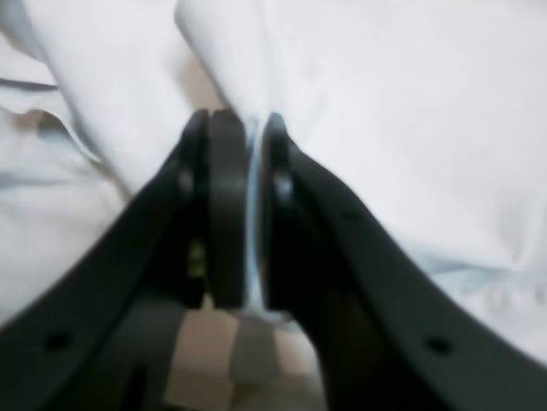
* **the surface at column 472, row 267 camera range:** 151 mm.
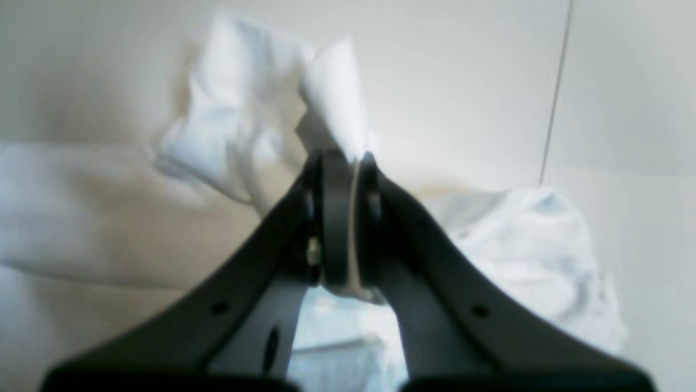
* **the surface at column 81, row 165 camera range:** 209 mm.
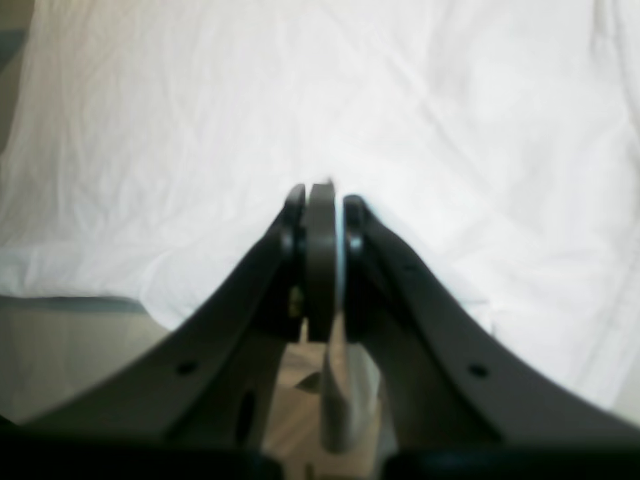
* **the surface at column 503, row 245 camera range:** 177 mm.
